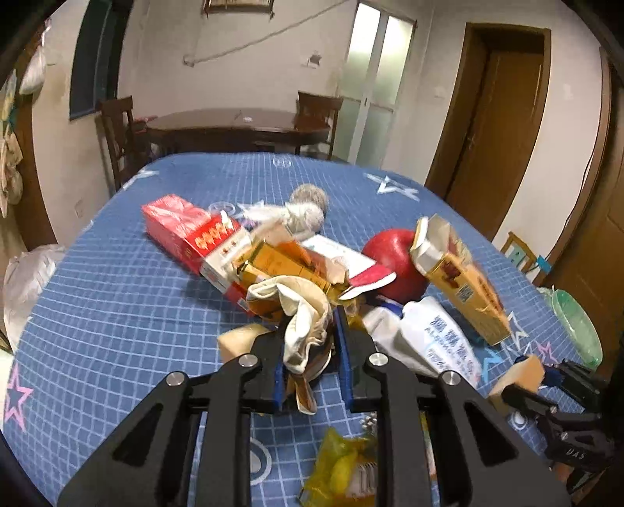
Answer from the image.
Roughly how far is the crumpled cream wrapper at <302, 316> from pixel <129, 216> in the actual scene (centimeters)? Digits only.
=> 34.5
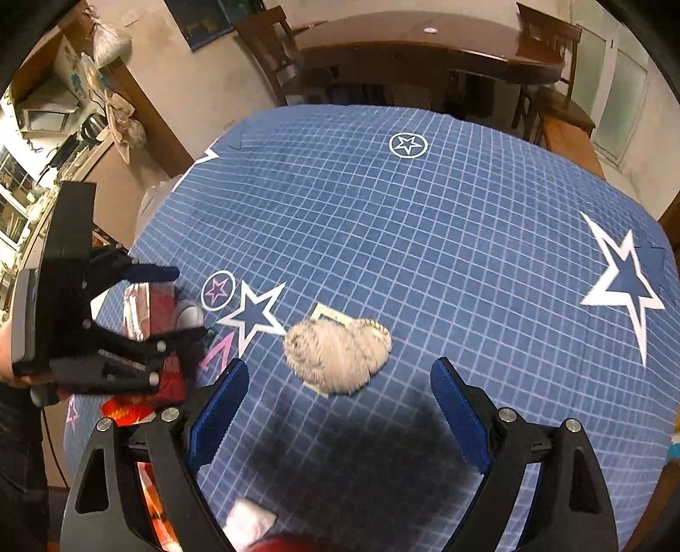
Roughly how far is the crumpled beige paper wad at <338, 355> from pixel <219, 115> in the actual scene (centimeters)? Digits only.
=> 187.4
